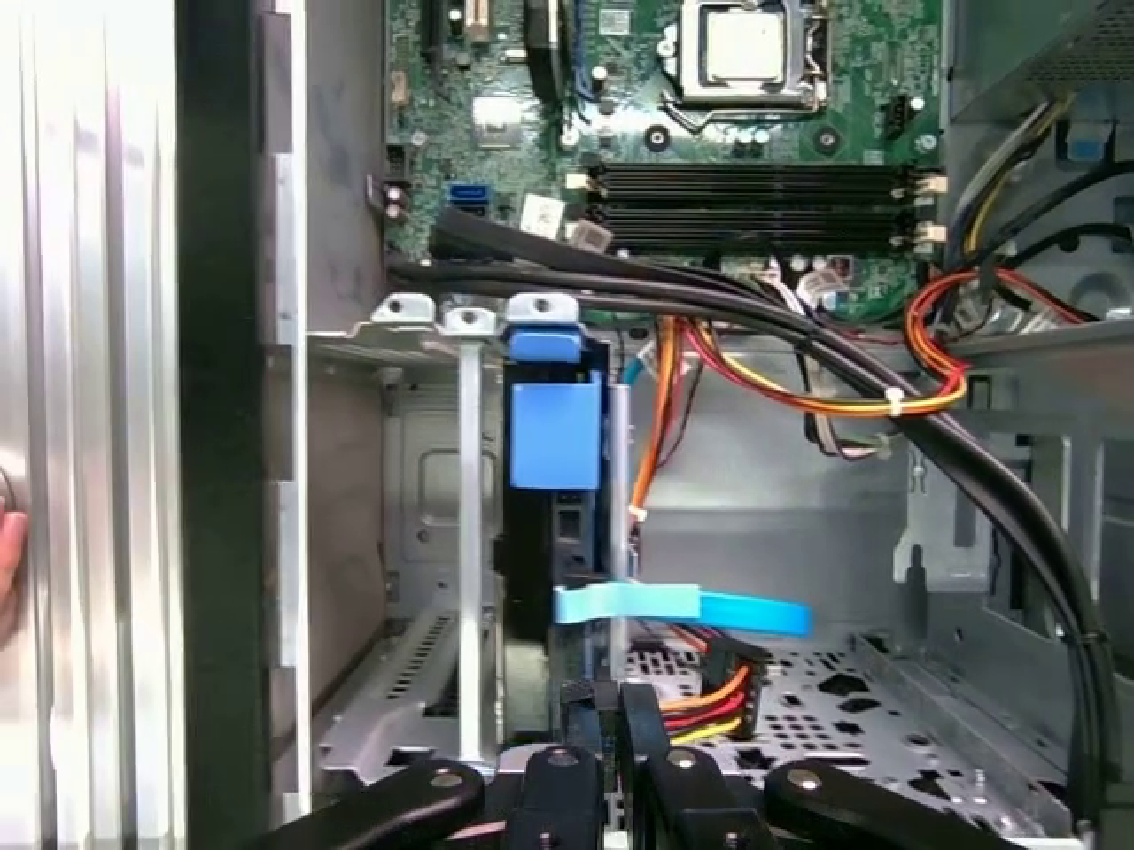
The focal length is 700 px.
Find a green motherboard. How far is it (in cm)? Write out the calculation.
Location: (466, 119)
Endpoints: (387, 128), (938, 128)
Size in pixels = 938 - 387 = 551 px
True size: about 24.6 cm
Distance = focal length * true size / size in pixels = 700 * 24.6 / 551 = 31.3 cm
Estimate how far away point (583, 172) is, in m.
0.310
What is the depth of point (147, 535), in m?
0.339
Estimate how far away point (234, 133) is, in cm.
15.5
